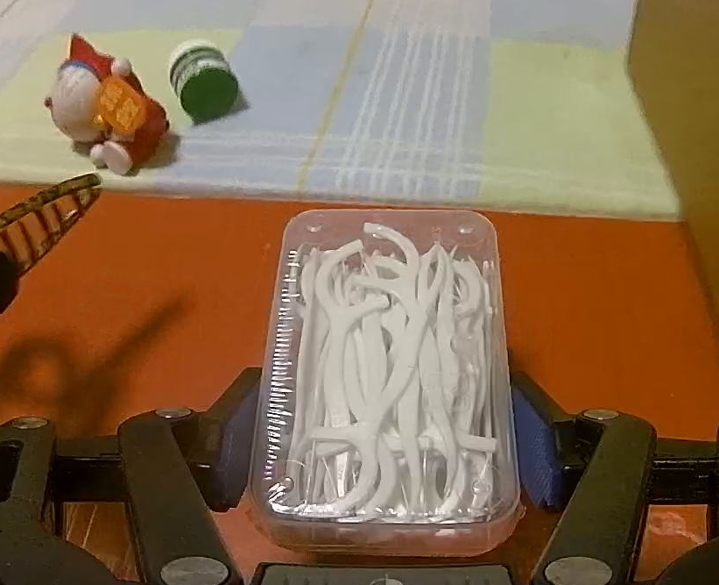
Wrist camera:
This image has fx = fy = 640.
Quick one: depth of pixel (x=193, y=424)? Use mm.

105 millimeters or so.

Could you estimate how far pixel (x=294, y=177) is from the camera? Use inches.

Somewhere near 11.3 inches.

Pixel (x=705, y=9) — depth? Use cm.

Depth: 20.3 centimeters.

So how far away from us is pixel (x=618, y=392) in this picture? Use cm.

About 21.3 centimeters from the camera.

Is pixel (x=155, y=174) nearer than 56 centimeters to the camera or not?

Yes.

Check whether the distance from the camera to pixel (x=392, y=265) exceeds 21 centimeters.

No.

